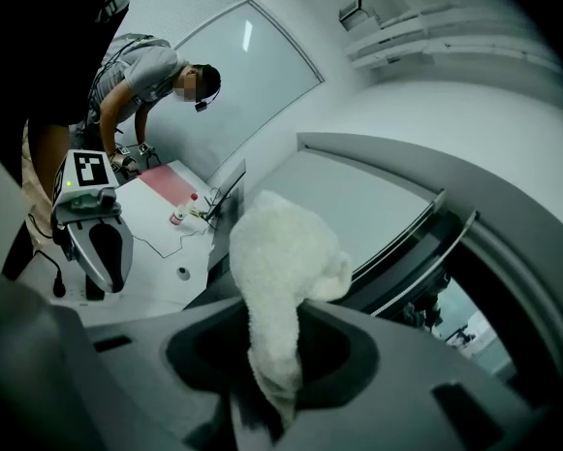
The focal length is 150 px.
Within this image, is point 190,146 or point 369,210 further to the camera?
point 190,146

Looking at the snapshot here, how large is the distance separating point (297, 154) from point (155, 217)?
1285mm

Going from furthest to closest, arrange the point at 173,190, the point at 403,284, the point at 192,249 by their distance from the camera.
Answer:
1. the point at 173,190
2. the point at 192,249
3. the point at 403,284

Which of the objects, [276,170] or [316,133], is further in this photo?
[276,170]

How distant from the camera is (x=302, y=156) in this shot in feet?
4.105

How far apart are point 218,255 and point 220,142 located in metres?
1.131

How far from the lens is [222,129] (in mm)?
1167

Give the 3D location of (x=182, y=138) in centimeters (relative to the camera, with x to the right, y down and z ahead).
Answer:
(-92.0, -82.4, 109.8)

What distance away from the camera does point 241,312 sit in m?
0.075

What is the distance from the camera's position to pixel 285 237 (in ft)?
0.296

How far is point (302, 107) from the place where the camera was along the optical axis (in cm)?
120.5

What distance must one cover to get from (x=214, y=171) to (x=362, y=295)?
153.4cm

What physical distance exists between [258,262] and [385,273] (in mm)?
547

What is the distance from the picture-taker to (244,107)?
3.642 ft

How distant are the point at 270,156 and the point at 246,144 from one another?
27.0 centimetres

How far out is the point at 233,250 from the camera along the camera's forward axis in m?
0.095

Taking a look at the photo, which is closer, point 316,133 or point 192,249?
point 192,249

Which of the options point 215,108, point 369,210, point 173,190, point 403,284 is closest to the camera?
point 403,284

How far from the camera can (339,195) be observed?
0.690m

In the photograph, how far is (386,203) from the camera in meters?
0.506

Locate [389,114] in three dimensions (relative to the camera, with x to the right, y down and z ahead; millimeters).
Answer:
(572, -586, 571)

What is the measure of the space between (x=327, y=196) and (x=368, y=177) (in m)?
0.226

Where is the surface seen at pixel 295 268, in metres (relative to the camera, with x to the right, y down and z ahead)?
(0.008, 0.025, 0.085)
